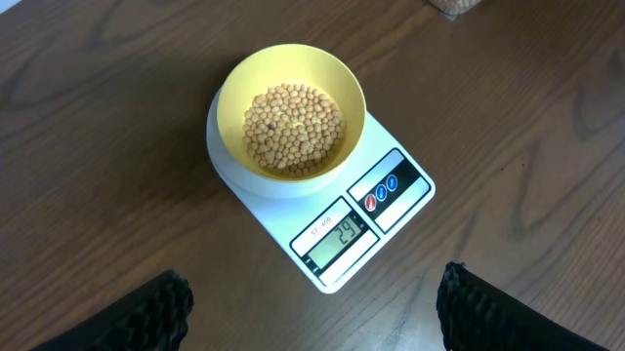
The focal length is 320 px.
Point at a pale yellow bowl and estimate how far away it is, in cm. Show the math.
Position in the image: (289, 62)
Opposite edges: (217, 104), (364, 121)
Apparent span = sqrt((364 - 217)^2 + (121 - 104)^2) = 148 px
Physical span ≈ 11.8 cm
Distance = focal length * physical span / apparent span = 320 * 11.8 / 148 = 25.5 cm
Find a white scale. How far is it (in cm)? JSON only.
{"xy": [333, 217], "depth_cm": 29.7}
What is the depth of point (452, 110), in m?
0.349
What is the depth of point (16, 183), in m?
0.316
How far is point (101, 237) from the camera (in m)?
0.307
